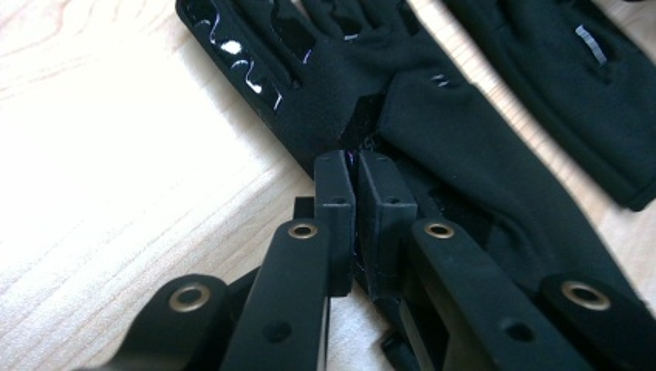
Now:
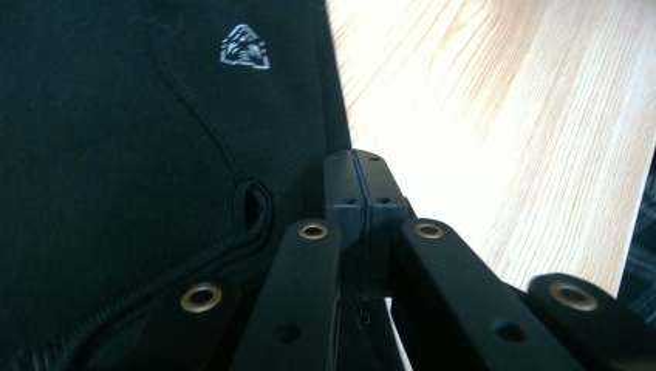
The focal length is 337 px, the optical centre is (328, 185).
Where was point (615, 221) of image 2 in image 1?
out of view
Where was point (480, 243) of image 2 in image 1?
hidden
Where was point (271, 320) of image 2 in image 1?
on the gripper
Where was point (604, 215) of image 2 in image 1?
out of view
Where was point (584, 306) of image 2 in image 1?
on the gripper
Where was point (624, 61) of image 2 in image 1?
out of view
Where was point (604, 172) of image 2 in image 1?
out of view
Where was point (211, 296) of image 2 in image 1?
on the gripper
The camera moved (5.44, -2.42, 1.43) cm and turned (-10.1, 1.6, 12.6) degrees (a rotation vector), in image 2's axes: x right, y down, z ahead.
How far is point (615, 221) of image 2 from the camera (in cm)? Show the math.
In image 1: out of view, so can't triangulate
Estimated depth ≈ 15.1 cm
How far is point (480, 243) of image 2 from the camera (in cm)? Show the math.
In image 1: hidden, so can't triangulate
Estimated depth ≈ 13.1 cm
